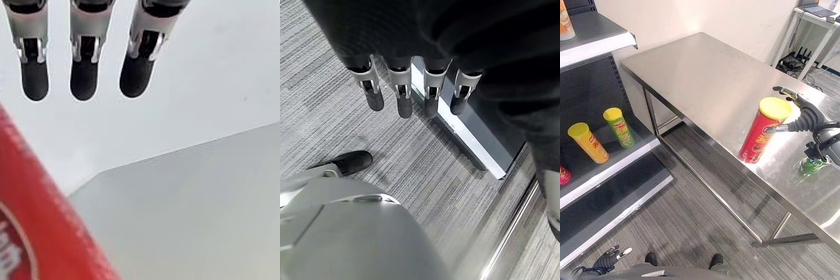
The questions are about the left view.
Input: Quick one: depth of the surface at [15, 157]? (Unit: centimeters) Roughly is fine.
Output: Around 8 cm.
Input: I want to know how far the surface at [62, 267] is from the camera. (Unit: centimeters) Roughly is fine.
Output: Around 8 cm.
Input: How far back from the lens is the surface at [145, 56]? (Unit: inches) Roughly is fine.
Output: Around 6 in.
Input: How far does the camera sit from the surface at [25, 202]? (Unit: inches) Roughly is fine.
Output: Around 3 in.
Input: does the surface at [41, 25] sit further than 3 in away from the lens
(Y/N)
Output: Y.
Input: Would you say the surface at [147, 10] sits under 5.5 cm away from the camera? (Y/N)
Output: N.
